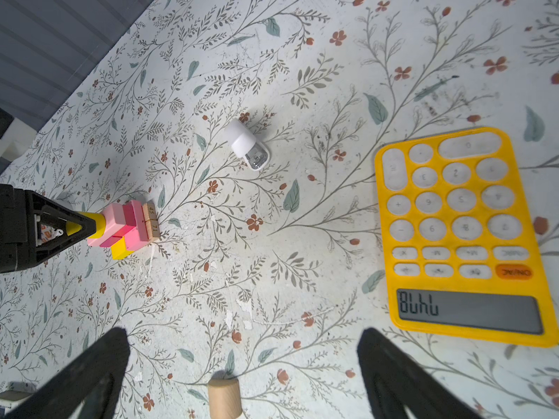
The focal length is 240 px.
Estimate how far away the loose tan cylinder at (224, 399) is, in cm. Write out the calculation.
Real size ≈ 3.3 cm
Edge pixels: (208, 401), (240, 399)
Size in the image = √((240 - 208)² + (401 - 399)²) = 32 px
Depth = focal length × real size / size in the image = 240 × 3.3 / 32 = 24.8 cm
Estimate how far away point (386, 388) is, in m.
0.080
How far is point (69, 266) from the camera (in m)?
0.430
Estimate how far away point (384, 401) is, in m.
0.080
